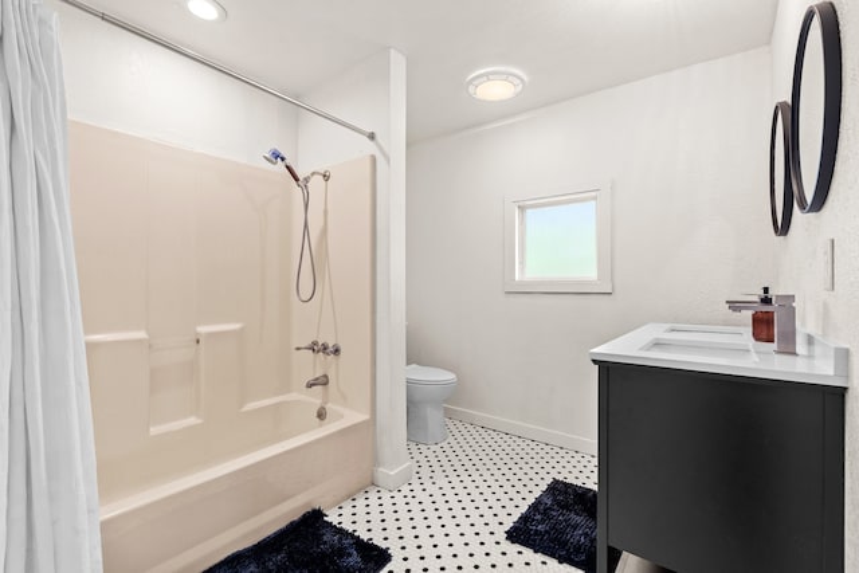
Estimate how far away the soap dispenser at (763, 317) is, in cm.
155.9
